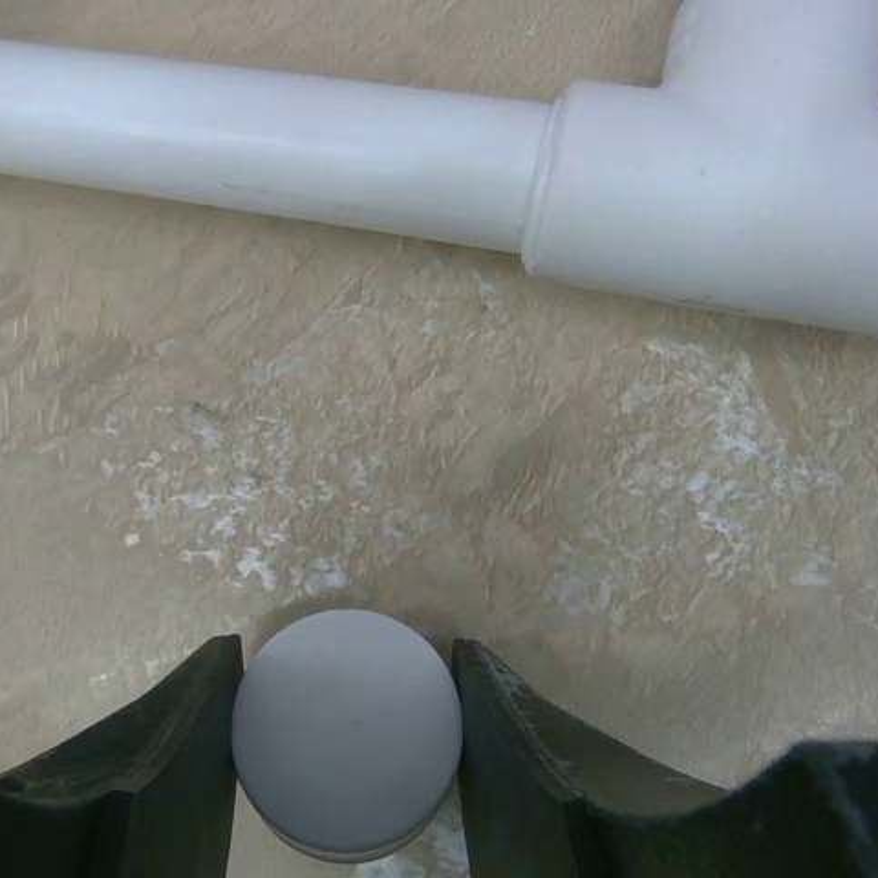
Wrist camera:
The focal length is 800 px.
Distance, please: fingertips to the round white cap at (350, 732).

0.8 inches

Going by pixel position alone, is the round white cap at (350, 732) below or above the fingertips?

below

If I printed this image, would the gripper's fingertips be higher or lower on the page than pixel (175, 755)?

higher

